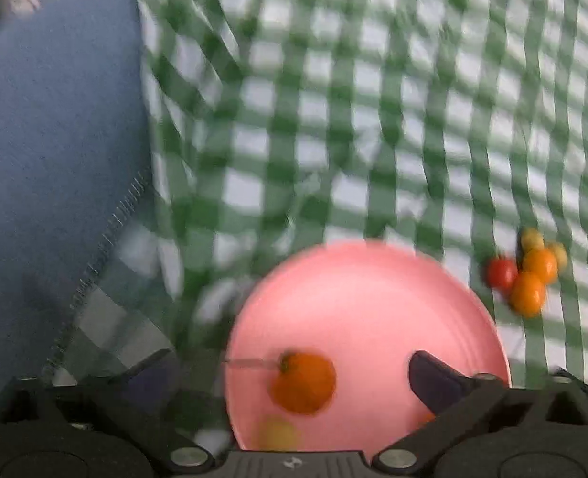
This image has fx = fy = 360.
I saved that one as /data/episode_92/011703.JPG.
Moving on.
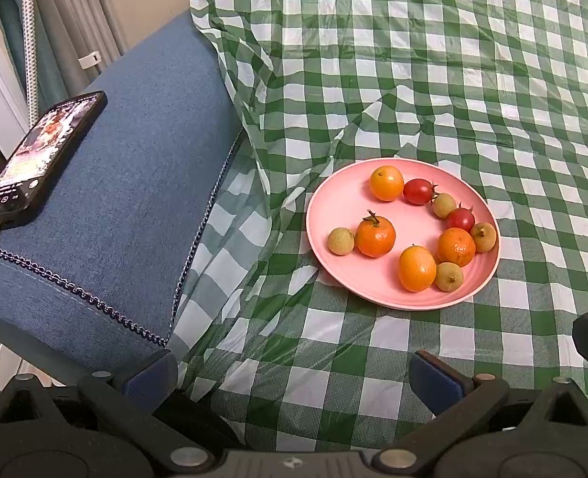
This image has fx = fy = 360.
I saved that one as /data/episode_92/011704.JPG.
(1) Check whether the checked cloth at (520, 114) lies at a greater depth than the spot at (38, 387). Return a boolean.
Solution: True
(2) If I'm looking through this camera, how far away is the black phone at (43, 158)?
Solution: 22.3 cm.
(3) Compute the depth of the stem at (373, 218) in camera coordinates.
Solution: 32.5 cm.
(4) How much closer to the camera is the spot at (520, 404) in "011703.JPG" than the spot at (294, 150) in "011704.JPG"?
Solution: 37.5 cm.
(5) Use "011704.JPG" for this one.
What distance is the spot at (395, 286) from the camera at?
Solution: 31.4 cm.
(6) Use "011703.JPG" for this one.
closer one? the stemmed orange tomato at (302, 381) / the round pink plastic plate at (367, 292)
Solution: The stemmed orange tomato.
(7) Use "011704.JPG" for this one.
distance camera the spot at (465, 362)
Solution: 26.4 cm.
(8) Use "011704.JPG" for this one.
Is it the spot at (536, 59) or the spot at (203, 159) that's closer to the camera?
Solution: The spot at (203, 159).
